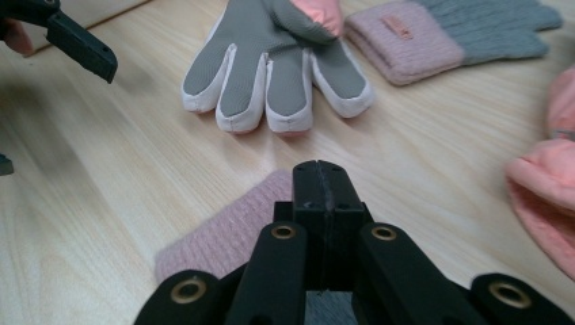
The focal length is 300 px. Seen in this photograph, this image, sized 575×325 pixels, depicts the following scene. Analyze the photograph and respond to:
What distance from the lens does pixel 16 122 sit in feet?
0.69

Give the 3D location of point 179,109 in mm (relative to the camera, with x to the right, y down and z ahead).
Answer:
(-75, -37, 205)

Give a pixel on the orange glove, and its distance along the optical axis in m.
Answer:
(548, 197), 0.117 m

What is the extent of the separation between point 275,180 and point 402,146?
0.08m

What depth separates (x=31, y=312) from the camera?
13.8cm

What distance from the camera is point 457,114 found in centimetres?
18.5

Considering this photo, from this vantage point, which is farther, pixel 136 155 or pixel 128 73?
pixel 128 73

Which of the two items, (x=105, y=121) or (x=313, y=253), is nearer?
(x=313, y=253)

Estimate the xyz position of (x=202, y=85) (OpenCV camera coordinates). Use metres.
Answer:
(-0.052, -0.047, 0.181)

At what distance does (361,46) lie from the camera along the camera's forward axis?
221mm

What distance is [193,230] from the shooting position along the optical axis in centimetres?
15.4

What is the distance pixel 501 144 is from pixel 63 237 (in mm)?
251

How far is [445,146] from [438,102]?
37 mm

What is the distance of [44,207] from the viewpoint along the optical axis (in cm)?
16.9

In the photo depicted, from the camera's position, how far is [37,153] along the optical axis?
19.3 centimetres

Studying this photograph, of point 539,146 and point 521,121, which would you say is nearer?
point 539,146

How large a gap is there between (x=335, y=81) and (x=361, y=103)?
22 millimetres

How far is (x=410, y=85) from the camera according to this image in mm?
203
